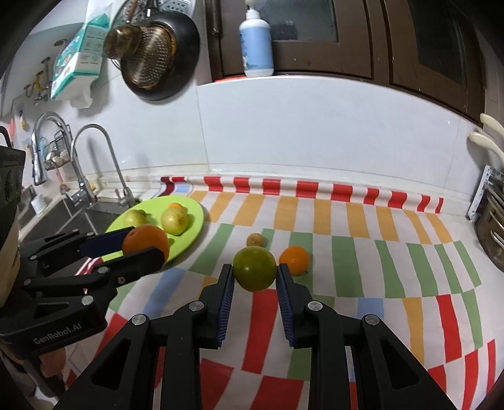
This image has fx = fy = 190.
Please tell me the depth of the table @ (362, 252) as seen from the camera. 0.266 metres
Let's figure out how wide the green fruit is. 0.027 metres
